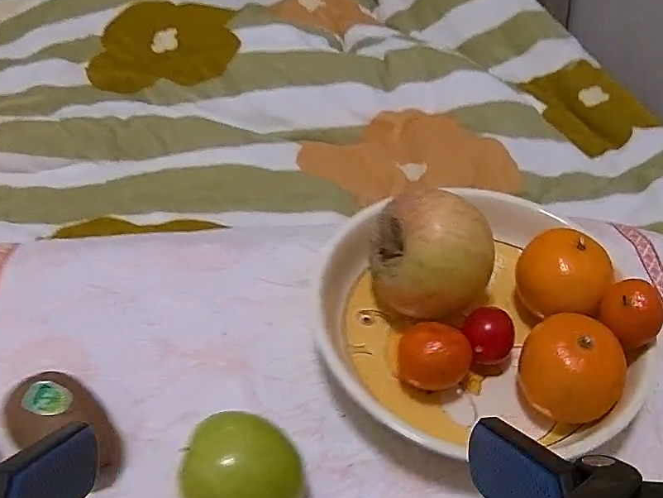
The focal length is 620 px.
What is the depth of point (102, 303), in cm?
37.4
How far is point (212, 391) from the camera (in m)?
0.329
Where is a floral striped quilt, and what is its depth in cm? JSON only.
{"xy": [128, 110], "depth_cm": 85.0}
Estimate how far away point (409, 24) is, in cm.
108.6
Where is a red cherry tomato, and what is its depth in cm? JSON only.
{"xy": [488, 332], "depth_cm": 31.4}
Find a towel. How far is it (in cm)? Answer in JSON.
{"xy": [169, 325], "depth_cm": 36.2}
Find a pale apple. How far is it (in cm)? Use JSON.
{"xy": [431, 253], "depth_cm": 31.0}
